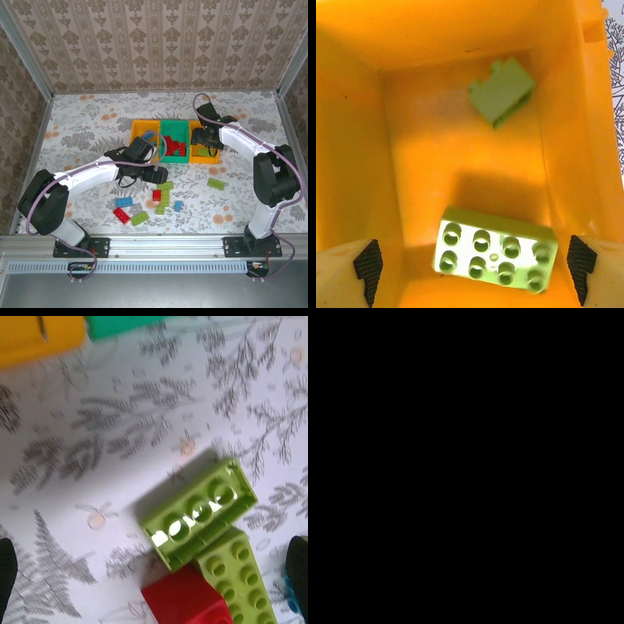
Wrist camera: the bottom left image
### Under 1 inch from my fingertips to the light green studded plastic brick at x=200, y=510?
no

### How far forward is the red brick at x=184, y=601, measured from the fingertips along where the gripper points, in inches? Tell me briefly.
Around 1.0 inches forward.

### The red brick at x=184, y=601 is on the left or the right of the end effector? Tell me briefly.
Right, I think.

